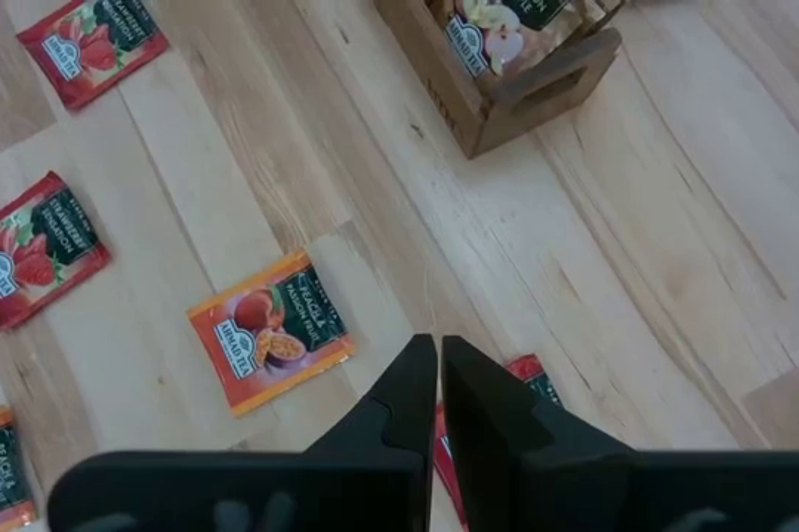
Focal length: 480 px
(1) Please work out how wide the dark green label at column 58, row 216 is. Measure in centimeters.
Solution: 2.5 cm.
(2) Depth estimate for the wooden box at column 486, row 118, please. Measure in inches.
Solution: 9.2 in.
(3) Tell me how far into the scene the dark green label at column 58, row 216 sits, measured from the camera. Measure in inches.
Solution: 11.0 in.
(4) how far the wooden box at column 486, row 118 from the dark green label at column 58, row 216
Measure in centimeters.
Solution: 24.9 cm.
